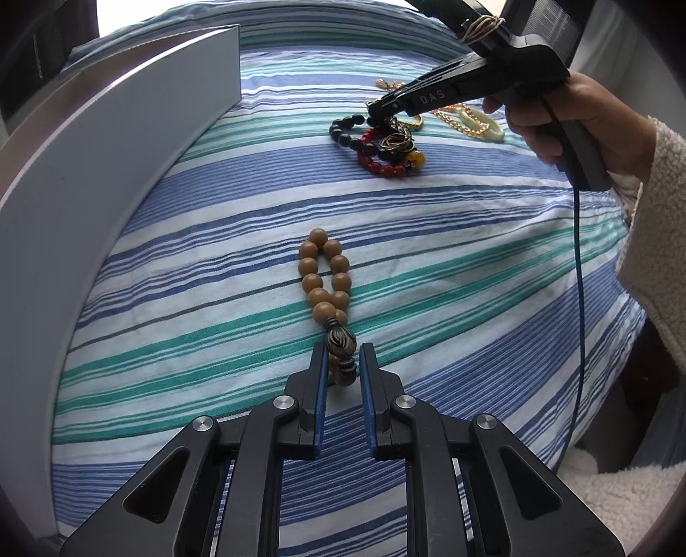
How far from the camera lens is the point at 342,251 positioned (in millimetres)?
168

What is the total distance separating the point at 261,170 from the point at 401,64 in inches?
17.93

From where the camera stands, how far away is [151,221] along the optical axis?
0.509 feet

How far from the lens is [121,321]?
12.2 cm

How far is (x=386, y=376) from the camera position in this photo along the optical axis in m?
0.10

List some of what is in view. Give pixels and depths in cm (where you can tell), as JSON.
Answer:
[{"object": "striped sheet", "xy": [472, 266], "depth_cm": 17.9}, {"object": "wooden beads", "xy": [325, 277], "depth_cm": 15.8}, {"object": "pale ring", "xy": [482, 124]}, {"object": "grey box", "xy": [86, 206]}]

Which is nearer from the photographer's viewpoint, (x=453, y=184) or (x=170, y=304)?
(x=170, y=304)

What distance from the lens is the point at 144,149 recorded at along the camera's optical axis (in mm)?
139

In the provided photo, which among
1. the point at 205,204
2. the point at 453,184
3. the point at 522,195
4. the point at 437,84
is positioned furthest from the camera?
the point at 522,195

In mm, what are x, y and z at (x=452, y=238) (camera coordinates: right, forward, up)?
(86, 189, 35)

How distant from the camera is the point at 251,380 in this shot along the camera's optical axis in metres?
0.12

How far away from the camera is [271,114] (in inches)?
9.12

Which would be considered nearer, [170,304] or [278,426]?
[278,426]

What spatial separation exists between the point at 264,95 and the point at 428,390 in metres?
0.34

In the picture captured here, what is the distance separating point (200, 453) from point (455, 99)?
0.21 metres

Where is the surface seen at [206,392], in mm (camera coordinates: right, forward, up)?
(-70, 117, -56)

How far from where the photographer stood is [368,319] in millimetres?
149

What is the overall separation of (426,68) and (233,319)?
2.012ft
